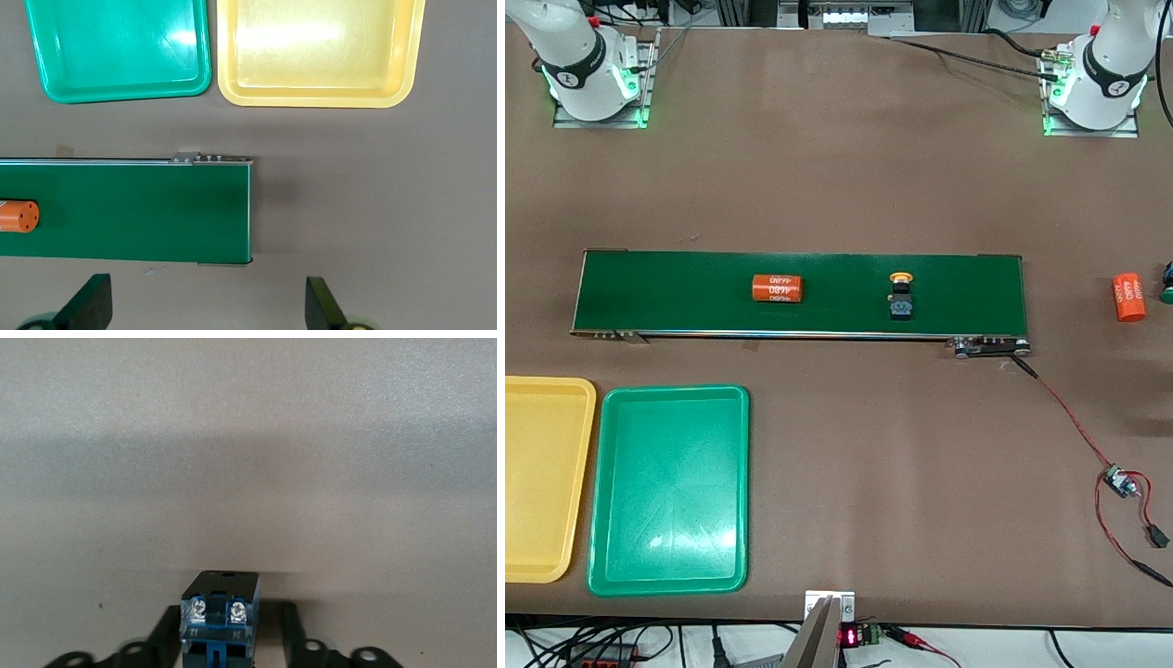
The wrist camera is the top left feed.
Operator: I want to know the distance between the gripper fingertips and the yellow tray at (x=322, y=30). Reply in plain English.
Robot: From the fingertips, the distance to the yellow tray at (x=322, y=30) comes to 40.6 cm.
Operator: In this picture, how far from the camera is the belt at (x=128, y=211)? Reply in plain English.
Robot: From where the picture was taken, the belt at (x=128, y=211) is about 47.8 cm away.
Operator: State the lateral offset of the belt at (x=128, y=211) with respect to the gripper tips. Reply in plain English.
Robot: The left/right displacement of the belt at (x=128, y=211) relative to the tool tip is 13.9 cm left.
